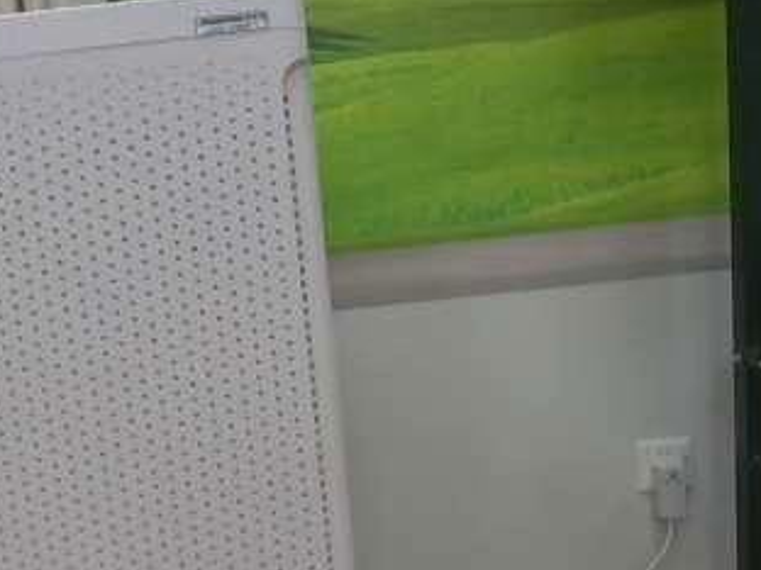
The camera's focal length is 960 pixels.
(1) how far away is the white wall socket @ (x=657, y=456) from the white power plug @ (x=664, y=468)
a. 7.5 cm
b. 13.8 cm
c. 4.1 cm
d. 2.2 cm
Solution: d. 2.2 cm
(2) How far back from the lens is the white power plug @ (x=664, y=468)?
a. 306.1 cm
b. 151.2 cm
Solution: b. 151.2 cm
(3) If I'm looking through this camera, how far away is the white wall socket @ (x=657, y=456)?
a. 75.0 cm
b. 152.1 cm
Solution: b. 152.1 cm
